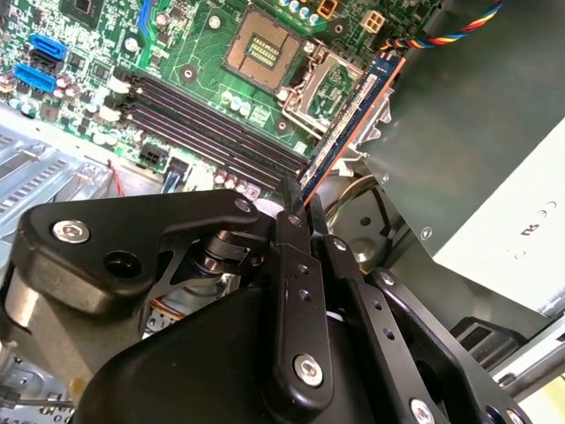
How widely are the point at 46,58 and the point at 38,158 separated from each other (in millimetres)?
67

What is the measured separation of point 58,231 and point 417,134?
7.46 inches

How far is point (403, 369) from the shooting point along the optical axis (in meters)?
0.071

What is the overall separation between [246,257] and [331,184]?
196 mm

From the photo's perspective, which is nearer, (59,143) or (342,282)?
(342,282)

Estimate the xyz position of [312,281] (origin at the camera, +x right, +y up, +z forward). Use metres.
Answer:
(0.008, -0.018, 0.089)

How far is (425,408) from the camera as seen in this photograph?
0.209 feet

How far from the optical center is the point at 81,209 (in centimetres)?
7.2

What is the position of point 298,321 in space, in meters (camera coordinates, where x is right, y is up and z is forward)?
(0.004, -0.023, 0.072)

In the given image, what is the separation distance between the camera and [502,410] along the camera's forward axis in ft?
0.248

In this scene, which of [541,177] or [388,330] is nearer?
[388,330]

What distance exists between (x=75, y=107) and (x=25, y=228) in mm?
221

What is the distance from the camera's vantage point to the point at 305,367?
6.2cm

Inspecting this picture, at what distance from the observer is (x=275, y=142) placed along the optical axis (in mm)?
264

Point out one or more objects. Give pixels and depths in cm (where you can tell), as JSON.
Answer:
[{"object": "ram", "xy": [349, 124]}, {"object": "processor socket", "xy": [260, 49], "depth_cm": 23.2}]

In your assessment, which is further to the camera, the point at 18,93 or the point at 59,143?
the point at 59,143

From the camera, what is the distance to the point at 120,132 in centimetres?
25.4

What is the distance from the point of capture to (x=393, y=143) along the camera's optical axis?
22.2 centimetres
